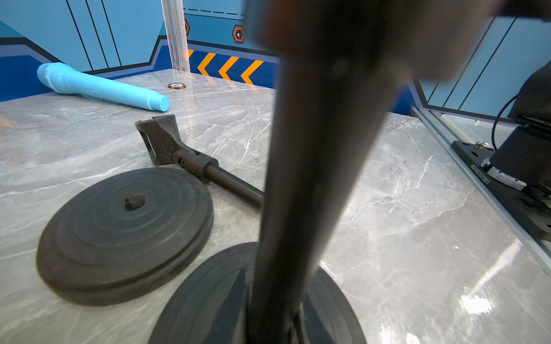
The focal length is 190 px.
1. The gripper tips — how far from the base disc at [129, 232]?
10.0 centimetres
